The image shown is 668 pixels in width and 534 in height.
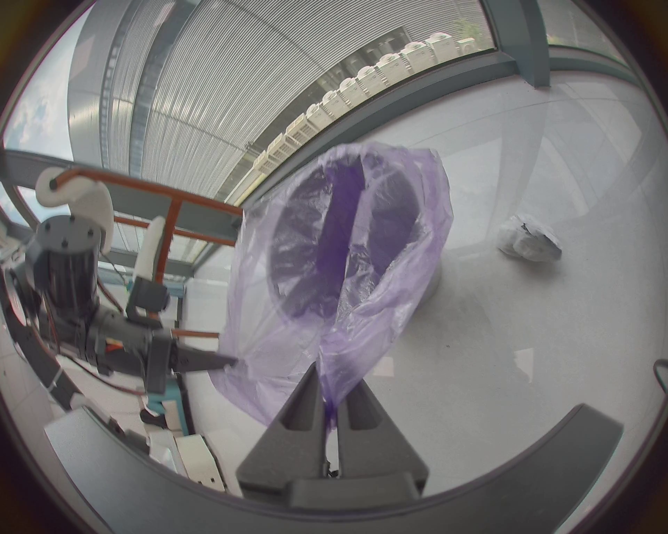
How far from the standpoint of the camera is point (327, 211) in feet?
0.775

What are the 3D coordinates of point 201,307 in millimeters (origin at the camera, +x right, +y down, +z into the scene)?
(-1163, 358, 1371)

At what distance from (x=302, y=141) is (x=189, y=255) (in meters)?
1.763

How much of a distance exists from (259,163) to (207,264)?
116.4 centimetres

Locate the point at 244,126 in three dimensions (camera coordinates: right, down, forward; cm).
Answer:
(-30.6, -48.8, 48.8)

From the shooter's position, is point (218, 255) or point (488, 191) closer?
point (488, 191)

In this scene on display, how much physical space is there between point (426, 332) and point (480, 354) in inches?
4.32

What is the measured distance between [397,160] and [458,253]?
256 millimetres

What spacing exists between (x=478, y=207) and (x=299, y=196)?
0.329 meters

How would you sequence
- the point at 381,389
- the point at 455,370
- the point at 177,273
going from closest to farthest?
1. the point at 455,370
2. the point at 381,389
3. the point at 177,273

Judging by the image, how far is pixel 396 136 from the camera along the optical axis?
1.376 ft

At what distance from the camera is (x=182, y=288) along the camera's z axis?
2.129 meters

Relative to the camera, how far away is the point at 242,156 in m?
0.631

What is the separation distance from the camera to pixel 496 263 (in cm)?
25.0

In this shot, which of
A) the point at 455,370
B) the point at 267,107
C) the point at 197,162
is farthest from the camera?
the point at 197,162

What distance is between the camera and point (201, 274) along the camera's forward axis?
1.526 meters

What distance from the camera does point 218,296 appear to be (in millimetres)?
1077

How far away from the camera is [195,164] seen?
0.617 metres

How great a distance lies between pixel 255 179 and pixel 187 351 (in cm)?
84.7

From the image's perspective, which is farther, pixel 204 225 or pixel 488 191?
pixel 204 225

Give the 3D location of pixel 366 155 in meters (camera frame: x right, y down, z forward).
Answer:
(0.033, -0.110, 0.160)

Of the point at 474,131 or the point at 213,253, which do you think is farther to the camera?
the point at 213,253

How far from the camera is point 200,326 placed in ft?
4.406
